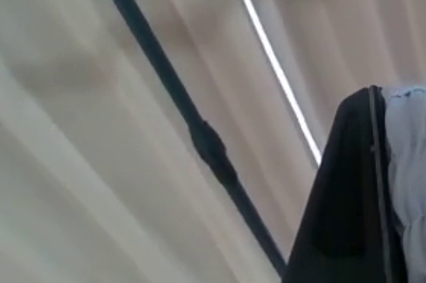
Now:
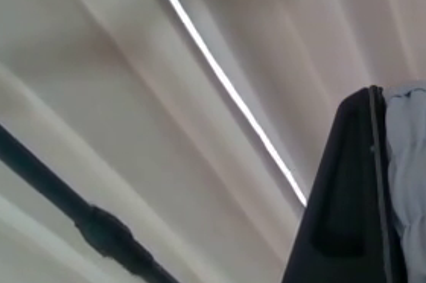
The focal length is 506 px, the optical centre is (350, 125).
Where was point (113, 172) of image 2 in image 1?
[177, 140]
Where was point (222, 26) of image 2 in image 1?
[280, 14]
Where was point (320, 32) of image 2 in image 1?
[352, 25]
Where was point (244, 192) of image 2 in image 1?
[276, 172]
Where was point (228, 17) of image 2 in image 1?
[284, 8]
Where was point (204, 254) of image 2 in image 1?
[239, 230]
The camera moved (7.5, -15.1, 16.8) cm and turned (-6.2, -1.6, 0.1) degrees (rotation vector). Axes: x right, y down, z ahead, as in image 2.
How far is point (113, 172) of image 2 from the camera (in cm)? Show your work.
Same point in image 1: (177, 140)
Lens distortion: small
With the camera's turn undone = (177, 140) rotated by (6.2, 1.6, -0.1) degrees = (192, 86)
Shift in y = 86 − 172 = -86 px
Pixels from centre = 86 − 125 = -39 px
Depth = (focal length × move down − pixels from centre × move ahead) ÷ shift = (506 × (-15.1) − (-39) × 16.8) ÷ (-86) = (-7640.6 − (-655.2)) ÷ (-86) = -6985.4 ÷ (-86) = 81.2 cm
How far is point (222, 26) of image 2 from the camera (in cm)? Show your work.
Same point in image 1: (280, 14)
Lens distortion: small
With the camera's turn undone = (280, 14) rotated by (6.2, 1.6, -0.1) degrees = (292, -44)
Shift in x = 292 − 222 = 70 px
Pixels from centre = 292 − 350 = -58 px
Depth = (focal length × move right − pixels from centre × move ahead) ÷ shift = (506 × 7.5 − (-58) × 16.8) ÷ 70 = (3795 − (-974.4)) ÷ 70 = 4769.4 ÷ 70 = 68.1 cm
